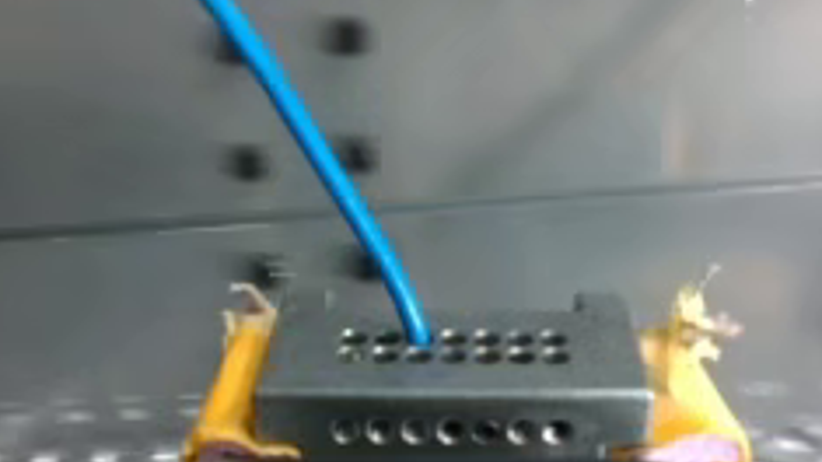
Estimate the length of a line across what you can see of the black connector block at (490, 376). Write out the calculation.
Physical span ≈ 4.2 cm
Endpoints: (263, 380), (644, 374)
Span in pixels = sqrt((644 - 263)^2 + (380 - 374)^2) = 381 px
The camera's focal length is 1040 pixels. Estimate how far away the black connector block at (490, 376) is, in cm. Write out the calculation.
Depth = focal length * physical span / span in pixels = 1040 * 4.2 / 381 = 11.5 cm
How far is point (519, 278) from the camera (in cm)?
28.0
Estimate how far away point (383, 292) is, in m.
0.288
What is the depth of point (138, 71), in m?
0.283
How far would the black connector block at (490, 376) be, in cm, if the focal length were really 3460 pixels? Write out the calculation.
Depth = focal length * physical span / span in pixels = 3460 * 4.2 / 381 = 38.1 cm
